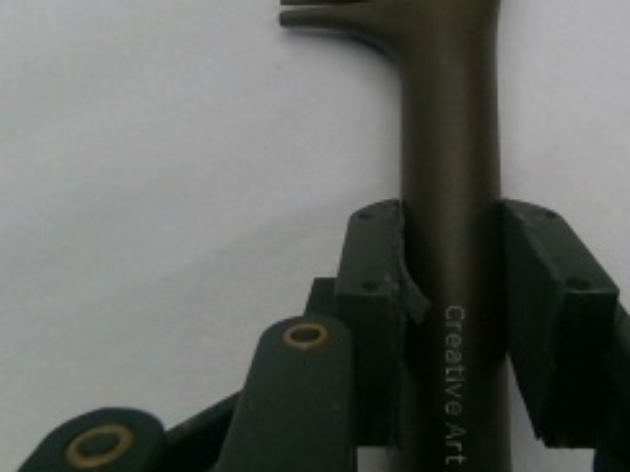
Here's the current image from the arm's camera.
**Which of these is closer to the viewer: the spot at pixel (x=296, y=164) or the comb at (x=455, y=125)?
1) the spot at pixel (x=296, y=164)
2) the comb at (x=455, y=125)**
2

**How far away from the viewer does the spot at pixel (x=32, y=22) sit?
1) 26.0 centimetres
2) 13.2 centimetres
3) 18.5 centimetres
4) 9.4 centimetres**
2

**Given the spot at pixel (x=607, y=416) and the spot at pixel (x=141, y=35), return the one closer to the camera.
1) the spot at pixel (x=607, y=416)
2) the spot at pixel (x=141, y=35)**
1

**For this image, is the spot at pixel (x=216, y=302) less than 30 centimetres away from the camera?
1) Yes
2) No**
1

**What's the depth of the spot at pixel (x=270, y=229) in this frame?
1) 11.6 centimetres
2) 6.5 centimetres**
1

**The spot at pixel (x=143, y=55) — depth?
1) 7.0 centimetres
2) 12.7 centimetres**
2

